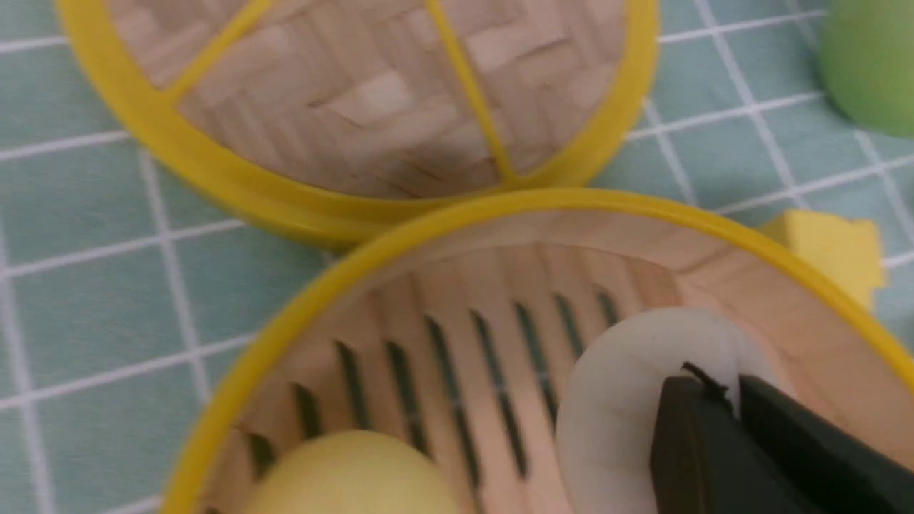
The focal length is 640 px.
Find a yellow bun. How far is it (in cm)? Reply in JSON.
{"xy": [353, 473], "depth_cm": 14.5}
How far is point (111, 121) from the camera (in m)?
0.224
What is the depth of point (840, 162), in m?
0.288
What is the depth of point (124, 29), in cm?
21.7
